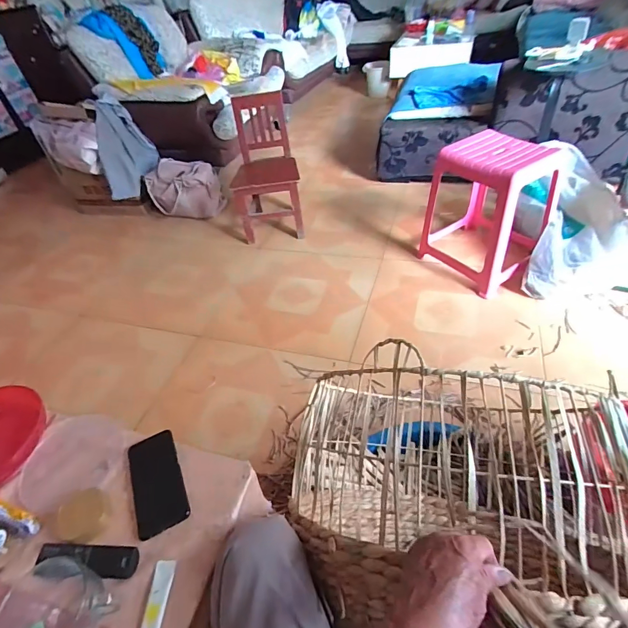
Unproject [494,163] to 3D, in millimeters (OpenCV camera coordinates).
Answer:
(589, -490, 1246)

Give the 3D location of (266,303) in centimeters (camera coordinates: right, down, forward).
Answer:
(-19.2, -4.4, 154.5)

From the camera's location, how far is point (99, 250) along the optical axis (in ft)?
6.171

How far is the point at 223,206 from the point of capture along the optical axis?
2144 mm

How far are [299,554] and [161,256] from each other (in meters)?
1.642

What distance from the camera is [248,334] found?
142.4 centimetres

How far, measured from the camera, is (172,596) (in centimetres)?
49.3

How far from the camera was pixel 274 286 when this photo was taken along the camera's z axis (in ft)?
5.328

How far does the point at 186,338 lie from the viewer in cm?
144.5

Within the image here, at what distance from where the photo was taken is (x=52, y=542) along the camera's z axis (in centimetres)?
55.6

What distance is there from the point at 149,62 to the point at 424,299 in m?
2.207

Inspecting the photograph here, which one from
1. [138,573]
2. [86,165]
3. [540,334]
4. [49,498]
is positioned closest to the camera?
[138,573]

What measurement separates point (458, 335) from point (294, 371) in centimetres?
59.8

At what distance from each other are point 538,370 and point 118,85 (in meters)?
2.414

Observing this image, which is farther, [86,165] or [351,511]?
[86,165]

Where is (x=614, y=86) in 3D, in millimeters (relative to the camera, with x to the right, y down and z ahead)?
(1263, -957, 1606)

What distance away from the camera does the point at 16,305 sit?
5.282ft

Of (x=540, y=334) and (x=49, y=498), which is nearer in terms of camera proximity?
(x=49, y=498)

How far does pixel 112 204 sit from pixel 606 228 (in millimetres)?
2364

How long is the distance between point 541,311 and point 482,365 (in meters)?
0.341

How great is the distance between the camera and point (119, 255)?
185.4 cm

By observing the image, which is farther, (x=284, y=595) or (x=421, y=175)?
(x=421, y=175)

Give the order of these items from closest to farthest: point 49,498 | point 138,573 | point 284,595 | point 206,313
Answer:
point 284,595
point 138,573
point 49,498
point 206,313
